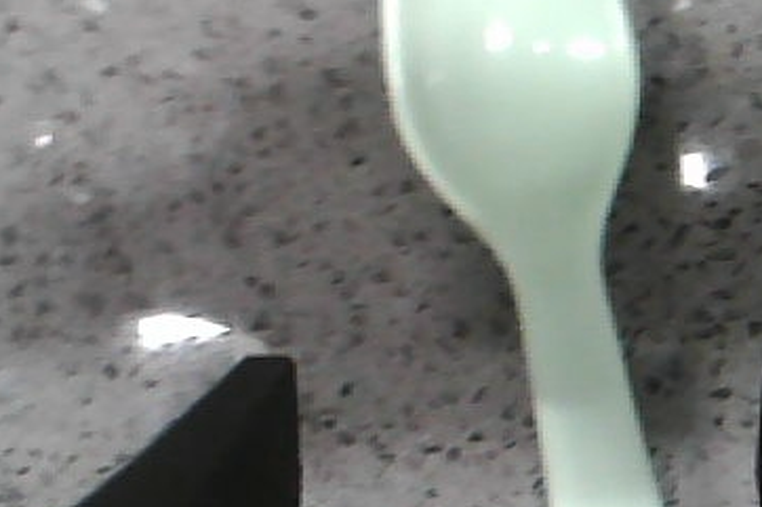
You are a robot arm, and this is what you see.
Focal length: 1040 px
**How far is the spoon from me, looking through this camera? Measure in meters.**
0.133 meters

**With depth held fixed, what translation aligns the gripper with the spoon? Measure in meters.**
0.002 meters to the left, then 0.035 meters up

